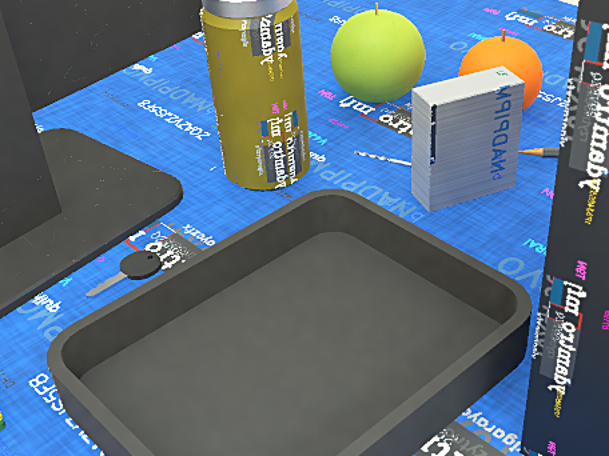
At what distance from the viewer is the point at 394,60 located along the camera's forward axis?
709 millimetres

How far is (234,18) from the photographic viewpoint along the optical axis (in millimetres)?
574

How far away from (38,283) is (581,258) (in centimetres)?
36.6

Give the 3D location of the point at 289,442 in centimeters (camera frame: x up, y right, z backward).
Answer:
(-11.5, -0.8, -45.8)

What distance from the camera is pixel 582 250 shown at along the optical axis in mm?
350

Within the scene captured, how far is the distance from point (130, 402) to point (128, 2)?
31.3cm

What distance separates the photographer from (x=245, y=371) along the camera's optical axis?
19.81 inches

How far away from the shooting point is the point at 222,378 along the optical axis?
50.0 centimetres

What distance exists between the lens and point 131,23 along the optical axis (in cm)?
65.9

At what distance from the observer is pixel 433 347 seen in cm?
50.7

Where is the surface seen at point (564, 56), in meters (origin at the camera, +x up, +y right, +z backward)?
(0.162, 0.245, -0.807)

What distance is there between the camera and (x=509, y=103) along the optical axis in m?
0.593

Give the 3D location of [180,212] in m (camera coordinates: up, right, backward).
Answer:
(0.011, -0.092, -0.644)

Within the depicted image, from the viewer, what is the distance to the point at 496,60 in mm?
683
